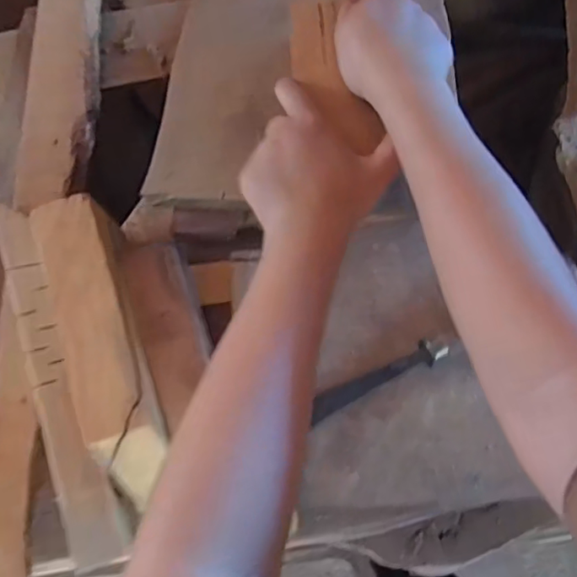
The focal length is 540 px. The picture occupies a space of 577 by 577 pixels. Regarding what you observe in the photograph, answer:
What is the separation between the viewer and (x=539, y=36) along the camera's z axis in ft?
2.207

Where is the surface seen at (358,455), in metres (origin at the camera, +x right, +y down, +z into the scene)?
(0.060, 0.139, 0.435)

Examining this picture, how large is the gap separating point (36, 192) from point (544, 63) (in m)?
0.620

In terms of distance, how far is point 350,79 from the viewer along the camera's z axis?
1.249 ft

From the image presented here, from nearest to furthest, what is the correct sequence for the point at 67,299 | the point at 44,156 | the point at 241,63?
1. the point at 67,299
2. the point at 241,63
3. the point at 44,156

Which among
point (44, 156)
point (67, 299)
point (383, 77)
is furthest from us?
point (44, 156)

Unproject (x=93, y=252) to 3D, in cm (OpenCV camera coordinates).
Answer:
(-13.9, -2.5, 42.6)

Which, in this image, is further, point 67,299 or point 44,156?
point 44,156

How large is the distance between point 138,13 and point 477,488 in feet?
1.852

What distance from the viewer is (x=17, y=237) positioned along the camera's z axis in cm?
47.0

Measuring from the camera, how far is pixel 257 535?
0.257m

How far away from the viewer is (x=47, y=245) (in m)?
0.427

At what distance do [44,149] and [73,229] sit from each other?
14.6 centimetres

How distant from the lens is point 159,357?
0.435m

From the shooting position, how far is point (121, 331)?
1.372 ft

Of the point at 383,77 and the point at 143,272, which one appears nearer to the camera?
the point at 383,77

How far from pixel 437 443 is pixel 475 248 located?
0.696 ft

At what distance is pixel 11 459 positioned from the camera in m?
0.455

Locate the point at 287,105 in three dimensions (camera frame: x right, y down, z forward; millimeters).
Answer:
(2, -126, 384)

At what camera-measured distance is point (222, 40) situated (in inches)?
18.74

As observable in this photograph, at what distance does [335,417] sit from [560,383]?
232 mm

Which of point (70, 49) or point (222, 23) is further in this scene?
point (70, 49)

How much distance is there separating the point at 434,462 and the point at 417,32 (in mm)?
325
